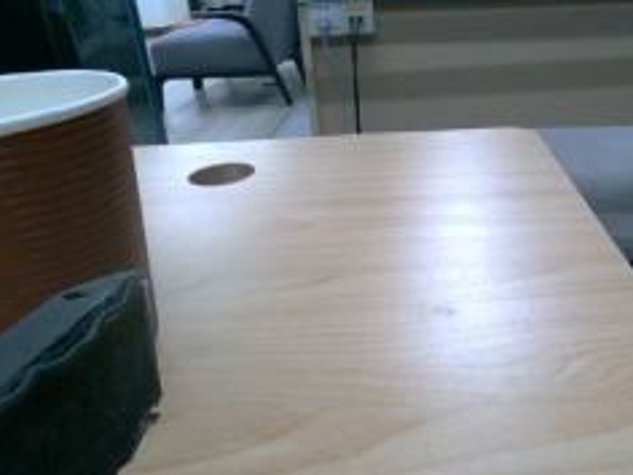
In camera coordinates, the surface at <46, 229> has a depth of 19.5 centimeters.
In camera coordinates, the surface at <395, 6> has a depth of 151.9 centimeters.
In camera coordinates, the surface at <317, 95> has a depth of 165.5 centimeters.
